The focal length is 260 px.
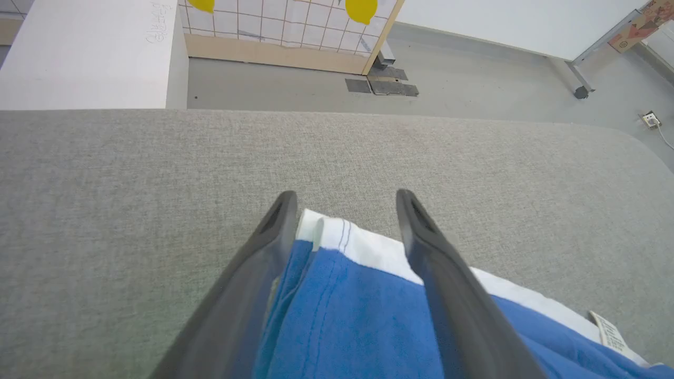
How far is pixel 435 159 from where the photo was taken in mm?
201

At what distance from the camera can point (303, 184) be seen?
15.2 centimetres

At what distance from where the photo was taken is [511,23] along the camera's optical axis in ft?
3.021

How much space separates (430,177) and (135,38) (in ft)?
1.672

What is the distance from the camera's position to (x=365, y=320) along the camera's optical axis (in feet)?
0.387

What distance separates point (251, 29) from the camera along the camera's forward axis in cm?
56.1

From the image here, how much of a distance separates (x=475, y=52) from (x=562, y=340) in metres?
1.173

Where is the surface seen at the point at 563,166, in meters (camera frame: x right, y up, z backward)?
(0.234, 0.013, -0.257)

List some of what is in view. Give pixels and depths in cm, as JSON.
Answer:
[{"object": "white-edged hem", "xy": [363, 244], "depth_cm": 13.7}]

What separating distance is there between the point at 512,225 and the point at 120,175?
0.251 m

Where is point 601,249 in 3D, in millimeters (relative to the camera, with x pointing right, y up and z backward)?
(227, -62, -209)

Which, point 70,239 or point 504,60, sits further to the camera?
point 504,60

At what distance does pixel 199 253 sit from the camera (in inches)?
4.62

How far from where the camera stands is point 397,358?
11.2cm

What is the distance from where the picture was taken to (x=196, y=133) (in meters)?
0.151

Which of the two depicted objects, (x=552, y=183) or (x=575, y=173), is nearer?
(x=552, y=183)

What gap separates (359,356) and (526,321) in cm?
10.0

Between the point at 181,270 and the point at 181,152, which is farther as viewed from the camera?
the point at 181,152
